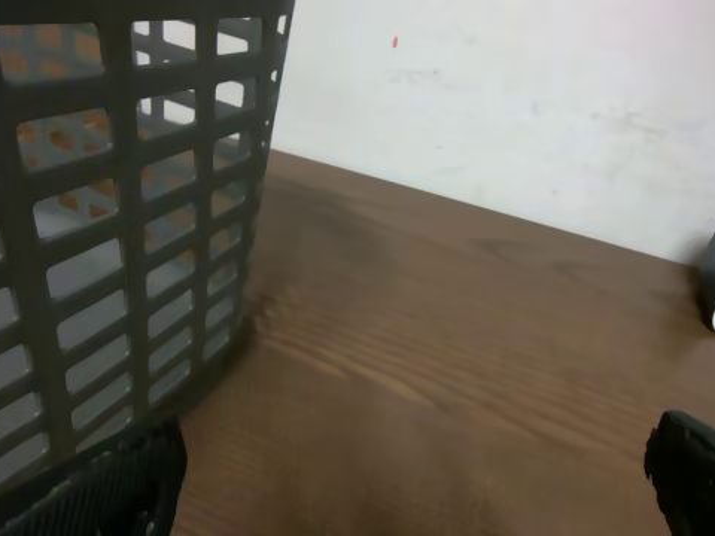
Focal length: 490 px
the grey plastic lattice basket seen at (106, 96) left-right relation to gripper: Left.
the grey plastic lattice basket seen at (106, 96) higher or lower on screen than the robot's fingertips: Higher.
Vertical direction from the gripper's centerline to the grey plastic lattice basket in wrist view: Up.
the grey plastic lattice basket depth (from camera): 5.4 inches.
